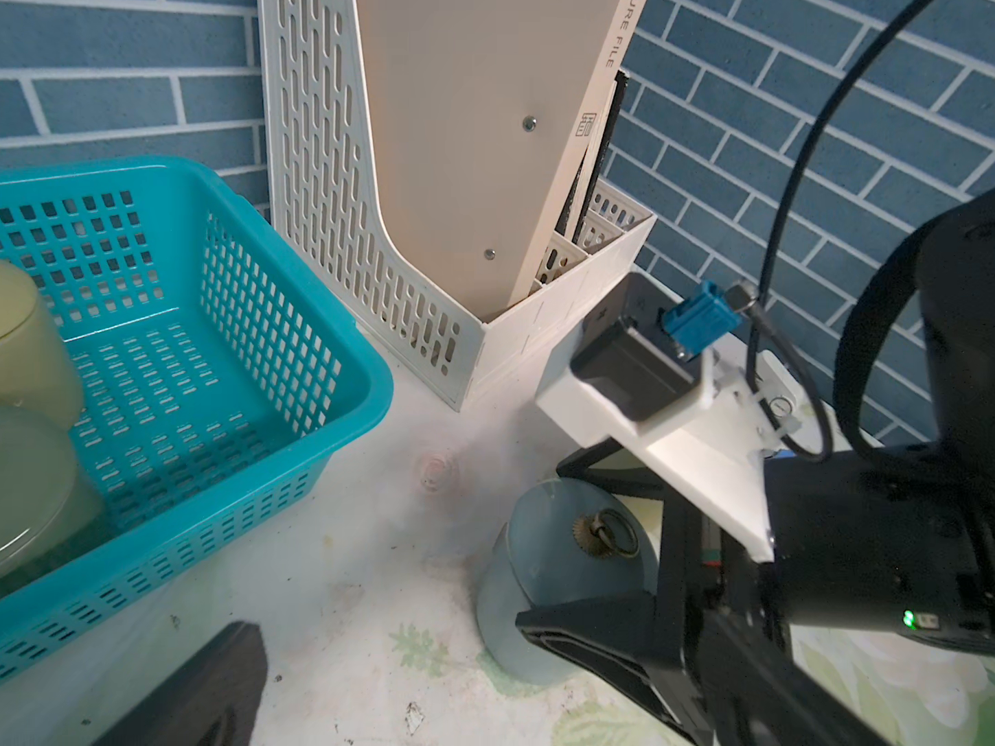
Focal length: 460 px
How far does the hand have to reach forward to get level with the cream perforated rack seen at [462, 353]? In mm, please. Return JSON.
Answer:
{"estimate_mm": 256}
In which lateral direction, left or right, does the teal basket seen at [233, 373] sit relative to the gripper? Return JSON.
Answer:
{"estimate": "left"}
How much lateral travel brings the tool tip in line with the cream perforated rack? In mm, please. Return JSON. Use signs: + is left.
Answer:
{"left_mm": 15}
